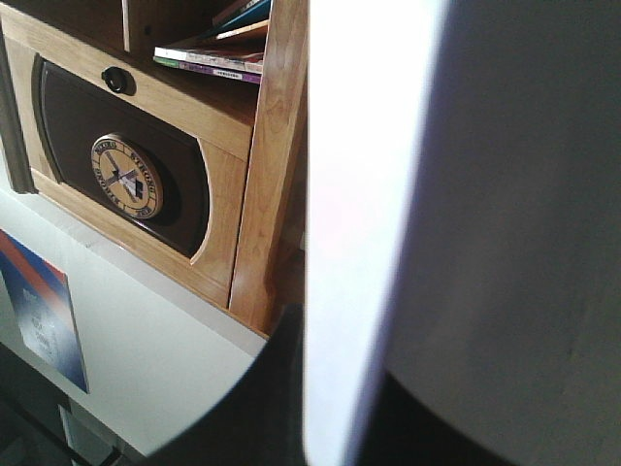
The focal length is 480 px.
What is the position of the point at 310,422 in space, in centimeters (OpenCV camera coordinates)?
(0.0, 3.3, 8.0)

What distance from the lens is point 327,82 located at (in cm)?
6.4

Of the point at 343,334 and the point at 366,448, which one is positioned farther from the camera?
the point at 343,334

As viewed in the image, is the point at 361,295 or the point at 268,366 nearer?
the point at 361,295

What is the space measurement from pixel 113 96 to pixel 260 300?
0.406 metres

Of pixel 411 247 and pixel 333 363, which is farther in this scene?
pixel 333 363

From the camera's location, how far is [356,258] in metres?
0.065

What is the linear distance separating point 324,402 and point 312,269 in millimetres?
29

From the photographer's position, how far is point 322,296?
0.084 m

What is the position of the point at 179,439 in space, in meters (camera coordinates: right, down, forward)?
(-0.017, 0.029, 0.065)

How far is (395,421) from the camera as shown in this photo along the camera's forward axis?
7.0cm

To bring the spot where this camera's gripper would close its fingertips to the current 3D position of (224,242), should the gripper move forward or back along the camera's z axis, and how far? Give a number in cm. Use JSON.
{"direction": "forward", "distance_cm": 61.9}

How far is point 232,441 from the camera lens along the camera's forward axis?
0.064 meters

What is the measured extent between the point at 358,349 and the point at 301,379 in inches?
0.58

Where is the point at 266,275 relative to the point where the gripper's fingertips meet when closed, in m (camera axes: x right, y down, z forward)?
(-0.072, 0.062, 0.669)

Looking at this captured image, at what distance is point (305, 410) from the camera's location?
8.3cm

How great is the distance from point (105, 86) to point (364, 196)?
787 millimetres

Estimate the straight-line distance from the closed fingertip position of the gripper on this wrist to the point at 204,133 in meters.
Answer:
0.545

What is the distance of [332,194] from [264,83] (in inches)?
21.78

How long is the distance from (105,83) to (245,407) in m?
0.778

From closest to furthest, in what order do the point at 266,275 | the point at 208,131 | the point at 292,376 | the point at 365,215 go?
the point at 365,215
the point at 292,376
the point at 208,131
the point at 266,275

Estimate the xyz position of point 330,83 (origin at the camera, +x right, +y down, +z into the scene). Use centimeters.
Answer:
(0.3, -1.8, 6.3)

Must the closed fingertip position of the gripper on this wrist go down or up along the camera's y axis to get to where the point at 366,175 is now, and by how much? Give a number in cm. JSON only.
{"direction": "up", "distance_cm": 3.6}

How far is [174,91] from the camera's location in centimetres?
63.0

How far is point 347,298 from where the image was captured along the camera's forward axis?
7.4 centimetres

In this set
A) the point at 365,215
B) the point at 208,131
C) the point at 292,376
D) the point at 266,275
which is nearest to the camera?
the point at 365,215

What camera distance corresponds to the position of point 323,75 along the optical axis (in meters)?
0.064
